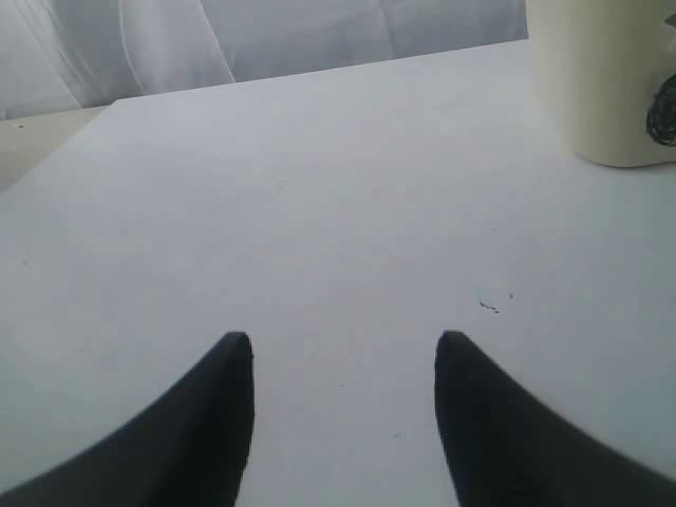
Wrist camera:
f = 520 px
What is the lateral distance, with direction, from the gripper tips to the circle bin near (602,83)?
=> 17.8 centimetres to the right.
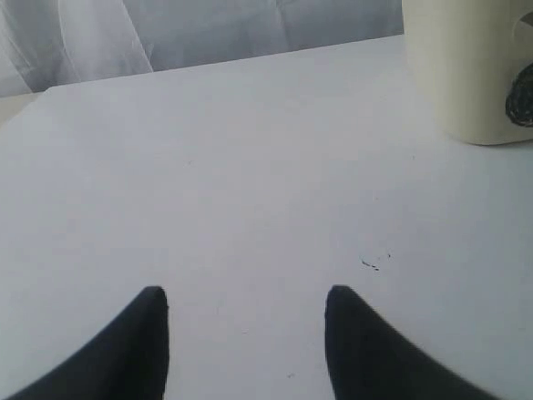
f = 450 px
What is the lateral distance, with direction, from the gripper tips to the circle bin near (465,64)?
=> 17.3 centimetres to the right.
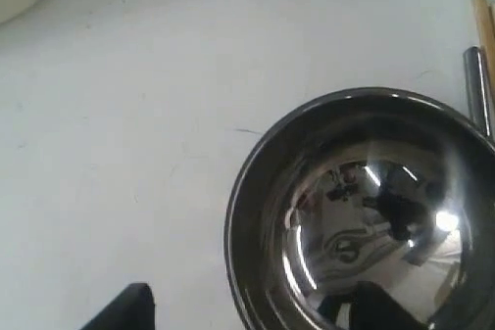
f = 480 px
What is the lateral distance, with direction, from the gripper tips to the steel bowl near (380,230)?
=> 5.2 centimetres to the right.
